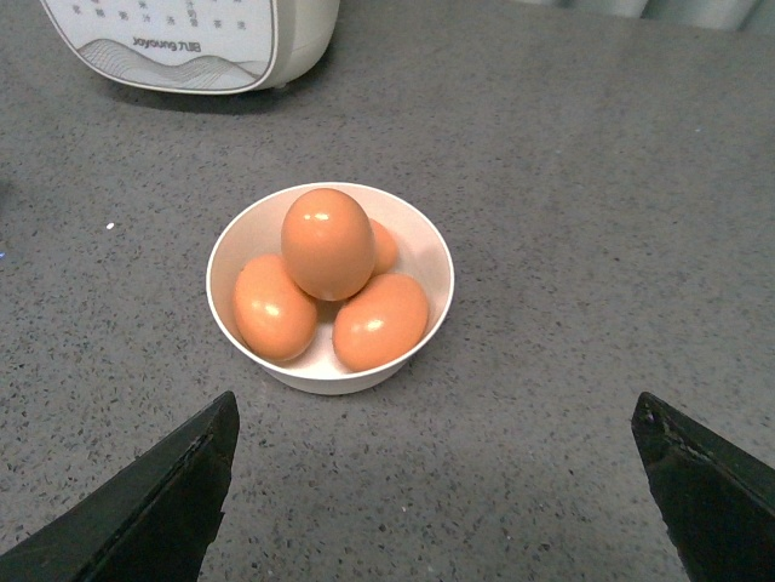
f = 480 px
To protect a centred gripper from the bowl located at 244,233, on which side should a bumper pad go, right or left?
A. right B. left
B. left
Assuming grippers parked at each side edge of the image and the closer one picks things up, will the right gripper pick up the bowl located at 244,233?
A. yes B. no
B. no
